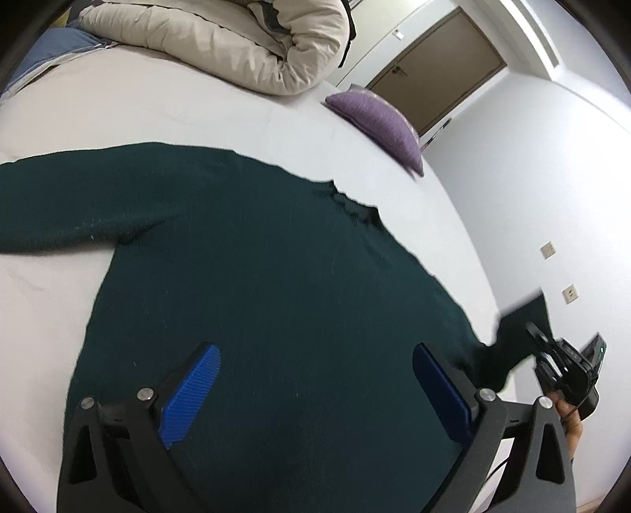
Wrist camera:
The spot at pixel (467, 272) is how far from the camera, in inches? About 22.9 in.
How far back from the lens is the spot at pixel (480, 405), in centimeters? About 6.2 cm.
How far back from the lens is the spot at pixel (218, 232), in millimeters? About 192 mm.
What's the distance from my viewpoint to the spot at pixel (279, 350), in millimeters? About 178 mm.
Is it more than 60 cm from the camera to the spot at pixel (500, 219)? Yes.
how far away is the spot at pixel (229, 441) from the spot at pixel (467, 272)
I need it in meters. About 0.673 m.
